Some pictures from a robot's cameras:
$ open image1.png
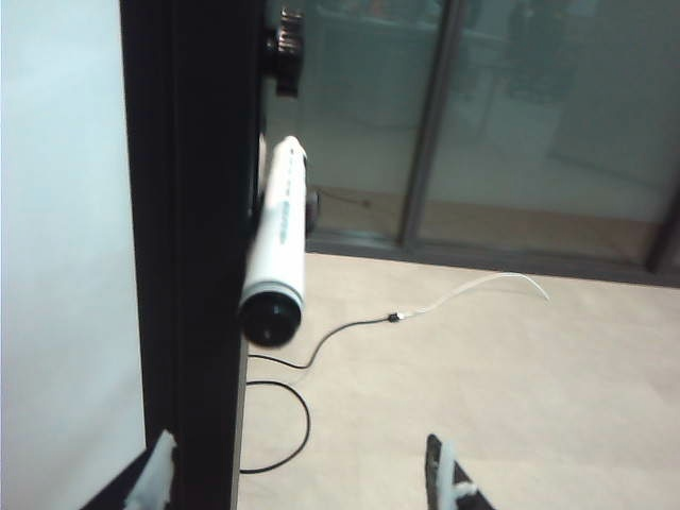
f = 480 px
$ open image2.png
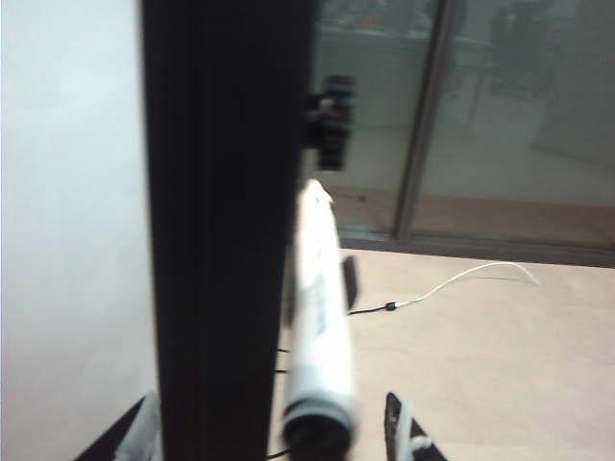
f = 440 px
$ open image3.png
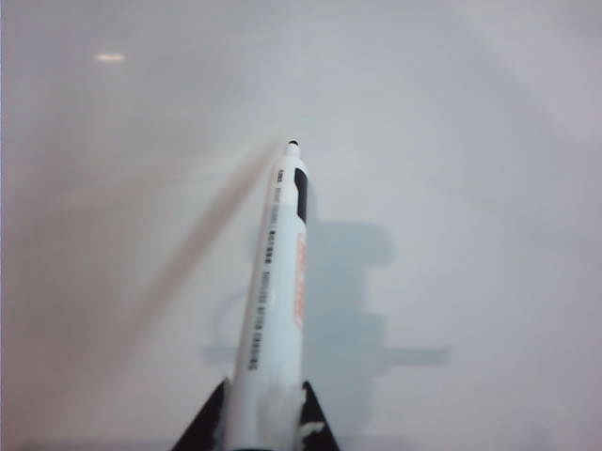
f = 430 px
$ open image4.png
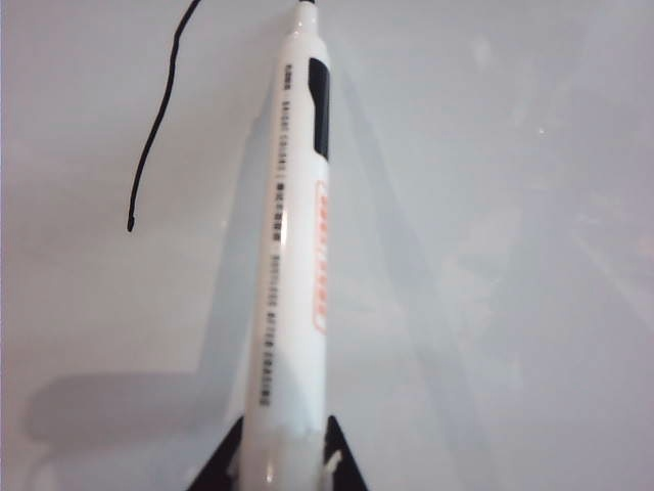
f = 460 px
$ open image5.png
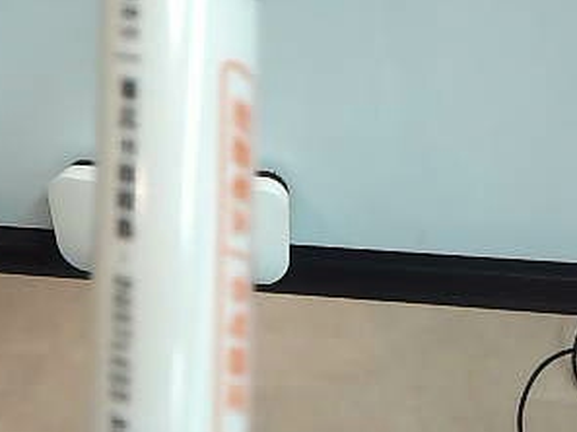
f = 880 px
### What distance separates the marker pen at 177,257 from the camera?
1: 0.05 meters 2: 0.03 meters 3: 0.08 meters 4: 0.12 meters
3

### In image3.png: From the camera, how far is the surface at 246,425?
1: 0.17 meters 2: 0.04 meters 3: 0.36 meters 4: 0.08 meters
4

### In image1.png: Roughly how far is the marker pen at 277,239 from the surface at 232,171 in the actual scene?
0.02 meters.

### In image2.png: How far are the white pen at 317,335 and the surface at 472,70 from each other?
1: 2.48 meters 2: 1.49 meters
2

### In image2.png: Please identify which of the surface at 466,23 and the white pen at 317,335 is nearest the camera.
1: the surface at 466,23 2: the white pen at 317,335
2

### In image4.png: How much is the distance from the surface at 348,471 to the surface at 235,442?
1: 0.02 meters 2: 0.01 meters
1

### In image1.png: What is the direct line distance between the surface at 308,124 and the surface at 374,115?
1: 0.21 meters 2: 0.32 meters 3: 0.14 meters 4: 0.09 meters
1

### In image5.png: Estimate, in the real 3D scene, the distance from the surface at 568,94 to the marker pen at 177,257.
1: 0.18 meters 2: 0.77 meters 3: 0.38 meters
3

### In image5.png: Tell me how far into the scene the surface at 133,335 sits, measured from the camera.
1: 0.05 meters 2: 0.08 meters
2

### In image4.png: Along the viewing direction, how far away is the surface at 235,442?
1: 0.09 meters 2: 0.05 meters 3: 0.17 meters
1

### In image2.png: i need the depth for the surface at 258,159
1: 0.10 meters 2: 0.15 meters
1

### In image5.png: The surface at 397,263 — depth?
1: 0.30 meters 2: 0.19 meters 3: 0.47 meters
3

